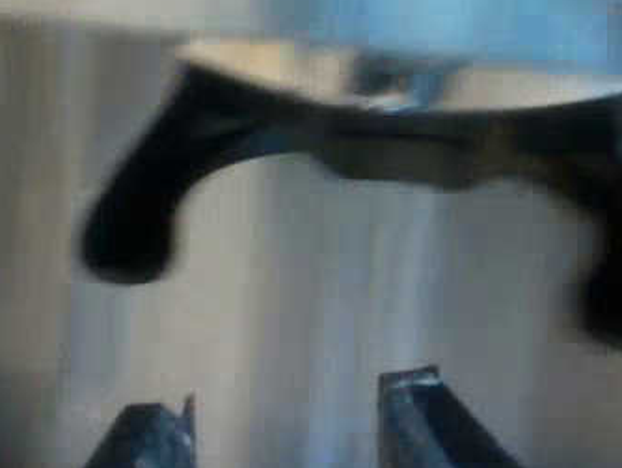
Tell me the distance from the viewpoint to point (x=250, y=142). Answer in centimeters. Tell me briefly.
That's 16.5 cm.
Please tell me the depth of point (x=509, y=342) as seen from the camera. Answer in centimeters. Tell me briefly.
Roughly 22.8 cm.
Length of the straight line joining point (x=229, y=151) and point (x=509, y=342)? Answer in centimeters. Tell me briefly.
8.8 cm or so.
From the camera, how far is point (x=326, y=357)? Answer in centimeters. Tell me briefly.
Point (x=326, y=357) sits about 23.5 cm away.
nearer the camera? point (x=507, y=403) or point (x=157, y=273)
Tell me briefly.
Point (x=157, y=273) is nearer the lens.
